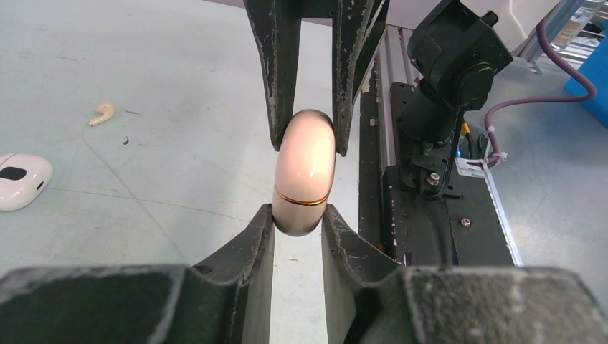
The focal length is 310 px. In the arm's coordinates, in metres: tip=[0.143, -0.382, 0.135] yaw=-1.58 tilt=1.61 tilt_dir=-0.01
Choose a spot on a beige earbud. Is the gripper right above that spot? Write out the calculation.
Beige earbud: at (104, 109)
Where the gripper would land: (301, 209)
Error right in the image: about -0.209 m
Error up in the image: about 0.195 m
Image right, in the arm's axes = (cos(yaw), sin(yaw)) = (cos(-1.58), sin(-1.58)) = (-0.009, -1.000)
Image up, in the arm's axes = (-sin(yaw), cos(yaw)) = (1.000, -0.009)
Move = error right * image right + error up * image up = -0.209 * (-0.009, -1.000) + 0.195 * (1.000, -0.009) = (0.197, 0.207) m
New position = tip + move = (0.143, -0.382) + (0.197, 0.207) = (0.340, -0.175) m
Length of the move = sqrt(0.197^2 + 0.207^2) = 0.286 m
Lined up (within 0.02 m)? 0.286 >= 0.02, so no
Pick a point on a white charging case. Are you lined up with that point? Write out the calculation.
White charging case: at (26, 170)
Where the gripper would land: (301, 209)
Error right in the image: about -0.222 m
Error up in the image: about 0.088 m
Image right, in the arm's axes = (cos(yaw), sin(yaw)) = (cos(-1.58), sin(-1.58)) = (-0.009, -1.000)
Image up, in the arm's axes = (-sin(yaw), cos(yaw)) = (1.000, -0.009)
Move = error right * image right + error up * image up = -0.222 * (-0.009, -1.000) + 0.088 * (1.000, -0.009) = (0.090, 0.221) m
New position = tip + move = (0.143, -0.382) + (0.090, 0.221) = (0.233, -0.161) m
Length of the move = sqrt(0.090^2 + 0.221^2) = 0.239 m
Lined up (within 0.02 m)? 0.239 >= 0.02, so no
